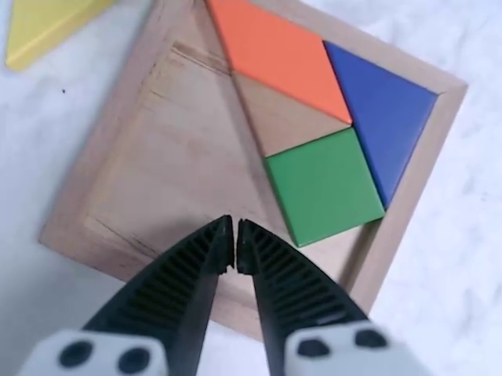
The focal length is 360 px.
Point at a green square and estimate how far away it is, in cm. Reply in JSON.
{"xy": [326, 193], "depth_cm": 12.9}
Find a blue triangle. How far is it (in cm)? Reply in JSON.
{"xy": [389, 107], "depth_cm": 13.2}
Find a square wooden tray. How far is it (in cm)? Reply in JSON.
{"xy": [169, 160], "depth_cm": 13.7}
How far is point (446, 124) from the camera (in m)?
0.134
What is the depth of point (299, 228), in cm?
12.9
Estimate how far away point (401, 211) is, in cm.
13.1
